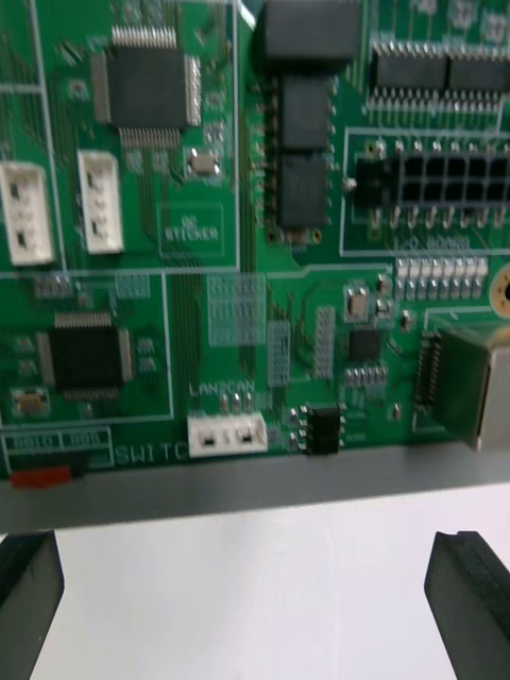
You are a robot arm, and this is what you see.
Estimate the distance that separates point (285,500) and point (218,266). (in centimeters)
4.4
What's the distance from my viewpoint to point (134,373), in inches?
2.6
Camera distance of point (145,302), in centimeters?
6.2
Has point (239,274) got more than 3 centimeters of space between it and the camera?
Yes
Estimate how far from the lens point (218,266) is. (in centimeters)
6.3
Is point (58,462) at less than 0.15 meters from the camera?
Yes
